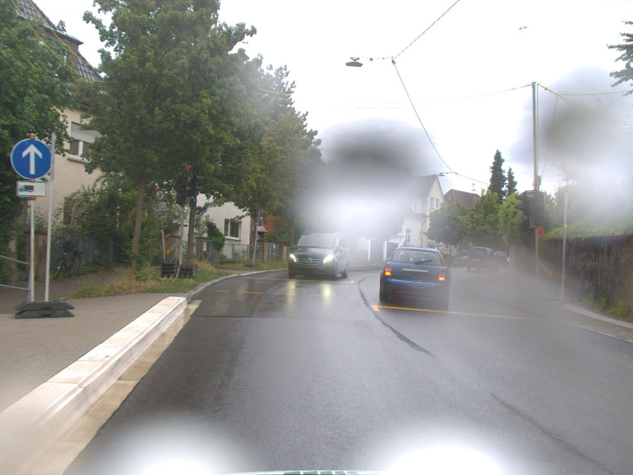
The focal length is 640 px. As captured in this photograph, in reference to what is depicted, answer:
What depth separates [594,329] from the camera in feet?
43.4

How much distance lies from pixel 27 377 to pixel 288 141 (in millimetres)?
28507

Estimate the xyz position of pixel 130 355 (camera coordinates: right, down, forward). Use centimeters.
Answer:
(-214, 130, 733)

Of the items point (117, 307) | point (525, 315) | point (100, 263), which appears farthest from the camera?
point (100, 263)

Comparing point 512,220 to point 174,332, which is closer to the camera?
point 174,332

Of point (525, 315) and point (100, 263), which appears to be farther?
point (100, 263)

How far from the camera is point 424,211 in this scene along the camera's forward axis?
7366 cm

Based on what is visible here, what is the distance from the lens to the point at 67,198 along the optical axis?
2601 centimetres

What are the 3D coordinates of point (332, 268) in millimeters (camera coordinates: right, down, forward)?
(612, 1161, 24916)

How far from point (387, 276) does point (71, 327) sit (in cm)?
836

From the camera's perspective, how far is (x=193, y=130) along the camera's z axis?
14638mm

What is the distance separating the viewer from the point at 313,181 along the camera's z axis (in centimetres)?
3747

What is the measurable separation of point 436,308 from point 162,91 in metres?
8.09

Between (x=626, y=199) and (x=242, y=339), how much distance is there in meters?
16.8

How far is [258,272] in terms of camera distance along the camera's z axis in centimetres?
2855

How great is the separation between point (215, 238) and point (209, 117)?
22.3 metres

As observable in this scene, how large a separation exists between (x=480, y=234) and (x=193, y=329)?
64.5 metres

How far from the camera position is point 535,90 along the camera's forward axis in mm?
18447

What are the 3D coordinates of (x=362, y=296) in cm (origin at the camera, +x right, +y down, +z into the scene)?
(119, 148, 1682)

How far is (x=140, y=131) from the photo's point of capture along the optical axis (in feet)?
49.1

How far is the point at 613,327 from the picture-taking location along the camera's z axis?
1336 centimetres

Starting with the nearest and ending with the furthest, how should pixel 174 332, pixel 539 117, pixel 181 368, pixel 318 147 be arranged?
pixel 181 368 < pixel 174 332 < pixel 539 117 < pixel 318 147

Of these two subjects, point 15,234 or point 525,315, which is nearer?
point 525,315
